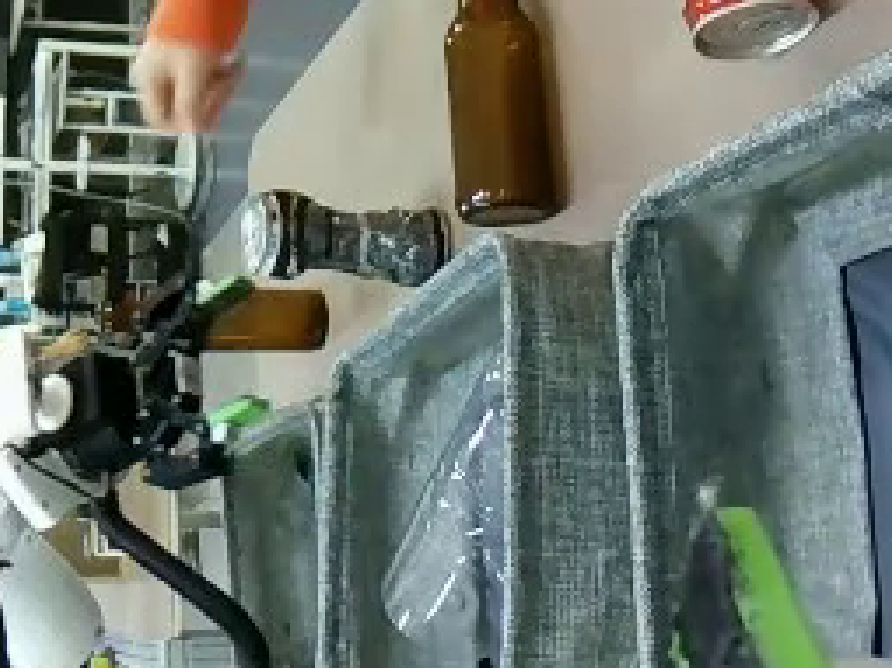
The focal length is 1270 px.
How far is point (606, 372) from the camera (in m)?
0.513
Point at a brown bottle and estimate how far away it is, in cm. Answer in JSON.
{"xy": [494, 64], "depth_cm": 68.7}
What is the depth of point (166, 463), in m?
0.886
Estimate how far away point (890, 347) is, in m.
0.422
